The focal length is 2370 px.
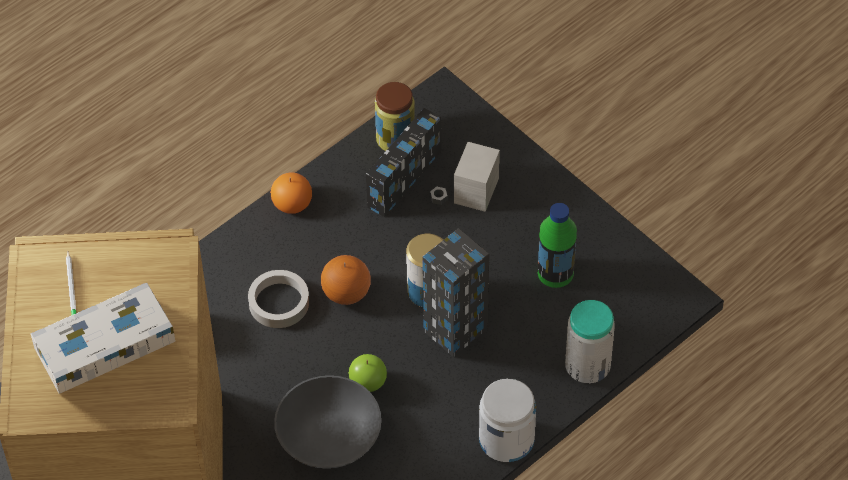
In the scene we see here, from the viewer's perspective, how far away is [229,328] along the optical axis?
3.810 meters

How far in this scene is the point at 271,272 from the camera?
12.609 ft

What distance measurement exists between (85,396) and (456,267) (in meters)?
0.664

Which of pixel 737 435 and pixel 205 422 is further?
pixel 737 435

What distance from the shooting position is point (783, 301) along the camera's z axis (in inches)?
194.35

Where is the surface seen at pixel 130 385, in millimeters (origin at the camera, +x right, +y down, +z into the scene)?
(-400, 198, 3237)

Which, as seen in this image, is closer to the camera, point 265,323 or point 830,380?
point 265,323

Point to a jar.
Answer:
(589, 341)

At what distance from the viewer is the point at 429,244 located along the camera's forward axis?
375.2 cm

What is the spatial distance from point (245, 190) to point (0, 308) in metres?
0.582

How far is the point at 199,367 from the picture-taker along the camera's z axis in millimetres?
3291

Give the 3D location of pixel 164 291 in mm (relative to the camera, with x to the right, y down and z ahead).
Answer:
(-364, 72, 3326)

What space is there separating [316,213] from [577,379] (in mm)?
536

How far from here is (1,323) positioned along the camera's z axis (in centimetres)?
492.4

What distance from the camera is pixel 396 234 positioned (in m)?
3.914

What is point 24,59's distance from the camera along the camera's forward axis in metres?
5.336

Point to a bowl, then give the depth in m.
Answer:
[327,421], 3.703 m

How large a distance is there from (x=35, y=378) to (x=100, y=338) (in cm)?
10.6

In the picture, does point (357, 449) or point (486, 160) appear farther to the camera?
point (486, 160)
